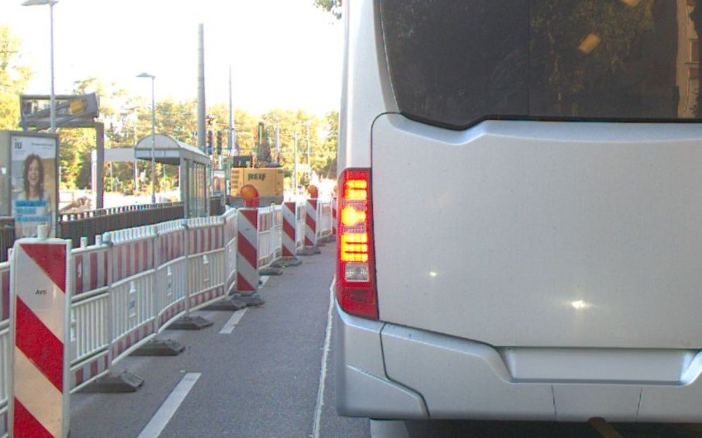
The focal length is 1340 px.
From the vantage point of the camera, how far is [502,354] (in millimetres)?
6266

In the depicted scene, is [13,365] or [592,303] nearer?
[592,303]

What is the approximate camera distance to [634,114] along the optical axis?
6.15 meters

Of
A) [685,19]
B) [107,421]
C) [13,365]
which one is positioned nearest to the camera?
[685,19]

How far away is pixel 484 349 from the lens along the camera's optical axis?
247 inches

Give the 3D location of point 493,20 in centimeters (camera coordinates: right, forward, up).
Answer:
(67, 624, 89)

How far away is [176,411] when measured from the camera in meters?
8.95

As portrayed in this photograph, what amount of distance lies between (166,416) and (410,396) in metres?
3.02

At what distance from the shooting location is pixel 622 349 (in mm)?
6246

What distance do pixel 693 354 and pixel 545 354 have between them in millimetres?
701

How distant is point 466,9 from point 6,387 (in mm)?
3226

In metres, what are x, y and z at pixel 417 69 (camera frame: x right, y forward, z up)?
(0.31, 6.27, 0.67)

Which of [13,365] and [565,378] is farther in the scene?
[13,365]

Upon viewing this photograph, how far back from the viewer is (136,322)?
37.2ft

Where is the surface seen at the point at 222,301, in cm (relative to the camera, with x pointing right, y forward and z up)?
(-155, 1662, -95)

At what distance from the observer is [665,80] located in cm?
618

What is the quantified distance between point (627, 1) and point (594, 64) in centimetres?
33

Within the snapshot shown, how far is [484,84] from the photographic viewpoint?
6.22 metres

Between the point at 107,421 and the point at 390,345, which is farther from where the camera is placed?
the point at 107,421

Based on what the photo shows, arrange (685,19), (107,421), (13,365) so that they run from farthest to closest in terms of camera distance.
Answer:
(107,421) → (13,365) → (685,19)

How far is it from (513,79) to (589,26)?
1.43 feet

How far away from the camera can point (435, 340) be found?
6291 mm

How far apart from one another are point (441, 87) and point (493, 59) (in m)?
0.28
